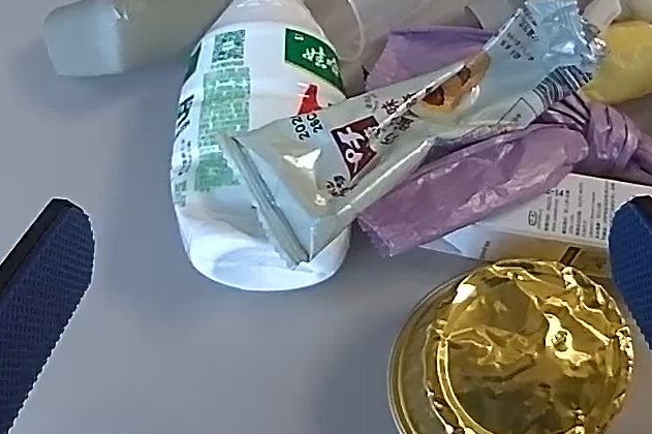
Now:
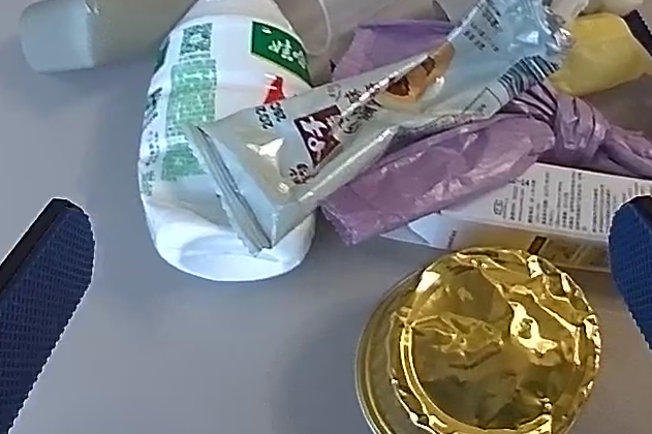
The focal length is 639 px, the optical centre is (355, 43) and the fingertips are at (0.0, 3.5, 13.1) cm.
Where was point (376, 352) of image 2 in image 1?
[410, 364]
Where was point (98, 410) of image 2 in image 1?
[126, 419]
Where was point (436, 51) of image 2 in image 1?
[471, 60]
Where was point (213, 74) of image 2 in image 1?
[246, 83]
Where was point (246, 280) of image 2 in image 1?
[279, 290]
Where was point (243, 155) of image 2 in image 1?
[279, 167]
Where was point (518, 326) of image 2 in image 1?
[553, 339]
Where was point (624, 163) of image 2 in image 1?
out of view
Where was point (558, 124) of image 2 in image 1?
[591, 133]
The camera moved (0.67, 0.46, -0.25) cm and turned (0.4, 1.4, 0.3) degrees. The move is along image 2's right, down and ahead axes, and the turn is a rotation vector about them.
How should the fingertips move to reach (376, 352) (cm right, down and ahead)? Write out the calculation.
Same point in image 1: (410, 364)
Lens distortion: too large to triangulate
Depth by eye ≈ 17.9 cm
Right of the camera ≈ 0.6 cm
Down from the camera ≈ 9.5 cm
Offset = (right, down, depth) - fingertips = (0.6, 9.5, 17.9) - (0.0, 3.5, 13.1) = (0.6, 6.0, 4.8) cm
Between the fingers? no
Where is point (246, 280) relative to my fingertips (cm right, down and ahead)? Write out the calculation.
Same point in image 1: (279, 290)
Lens distortion: too large to triangulate
Depth by eye ≈ 20.6 cm
Right of the camera ≈ -3.7 cm
Down from the camera ≈ 8.1 cm
Offset = (right, down, depth) - fingertips = (-3.7, 8.1, 20.6) - (0.0, 3.5, 13.1) = (-3.7, 4.6, 7.5) cm
Between the fingers? no
